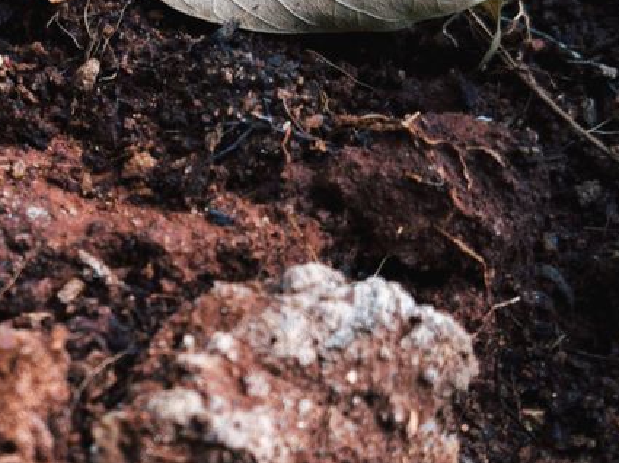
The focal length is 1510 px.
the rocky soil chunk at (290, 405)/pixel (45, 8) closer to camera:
the rocky soil chunk at (290, 405)
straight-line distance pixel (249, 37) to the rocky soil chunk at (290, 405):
6.0 centimetres
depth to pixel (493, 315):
19.7 centimetres
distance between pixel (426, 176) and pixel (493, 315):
2.0 centimetres
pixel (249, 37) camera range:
21.0 centimetres
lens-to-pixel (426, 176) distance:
19.6 centimetres
